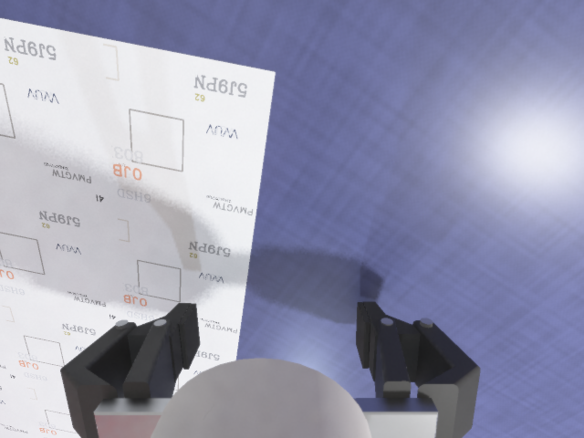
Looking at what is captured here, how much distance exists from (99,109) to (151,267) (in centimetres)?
7.4

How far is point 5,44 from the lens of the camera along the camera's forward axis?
12.0cm

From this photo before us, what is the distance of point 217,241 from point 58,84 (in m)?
0.085

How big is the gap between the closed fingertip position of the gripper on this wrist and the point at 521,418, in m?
0.150

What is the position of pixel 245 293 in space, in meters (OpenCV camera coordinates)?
(-0.023, 0.036, 0.161)

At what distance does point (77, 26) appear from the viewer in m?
0.115

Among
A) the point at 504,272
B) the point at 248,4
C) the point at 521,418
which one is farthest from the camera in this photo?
the point at 521,418

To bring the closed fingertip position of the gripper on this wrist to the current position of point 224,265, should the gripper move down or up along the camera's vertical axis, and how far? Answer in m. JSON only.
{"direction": "up", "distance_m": 0.026}

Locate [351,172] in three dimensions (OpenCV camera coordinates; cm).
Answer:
(2.3, -1.8, 12.9)

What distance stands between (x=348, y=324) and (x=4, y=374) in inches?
8.72

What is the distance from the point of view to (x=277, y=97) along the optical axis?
0.119m

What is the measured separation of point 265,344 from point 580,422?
176mm

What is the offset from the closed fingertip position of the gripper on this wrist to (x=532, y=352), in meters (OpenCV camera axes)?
(0.124, 0.017, 0.009)

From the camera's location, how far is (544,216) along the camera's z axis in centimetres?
12.9

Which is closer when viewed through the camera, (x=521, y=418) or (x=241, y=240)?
(x=241, y=240)

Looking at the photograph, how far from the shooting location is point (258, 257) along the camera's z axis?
151mm

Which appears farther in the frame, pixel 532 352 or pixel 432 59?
pixel 532 352

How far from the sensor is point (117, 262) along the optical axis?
160mm

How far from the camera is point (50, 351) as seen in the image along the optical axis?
7.71 inches

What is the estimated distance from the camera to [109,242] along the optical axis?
15.5cm

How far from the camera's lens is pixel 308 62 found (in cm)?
11.3

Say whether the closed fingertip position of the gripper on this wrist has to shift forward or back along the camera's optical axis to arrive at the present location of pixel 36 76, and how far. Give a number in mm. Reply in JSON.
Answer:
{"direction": "back", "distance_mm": 28}

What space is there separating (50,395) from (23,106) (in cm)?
18.9

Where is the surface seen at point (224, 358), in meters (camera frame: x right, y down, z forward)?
(-0.037, 0.077, 0.183)

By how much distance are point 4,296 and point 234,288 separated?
0.423ft

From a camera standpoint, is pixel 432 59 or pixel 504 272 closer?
pixel 432 59

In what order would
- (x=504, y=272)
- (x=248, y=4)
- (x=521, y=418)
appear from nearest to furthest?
1. (x=248, y=4)
2. (x=504, y=272)
3. (x=521, y=418)
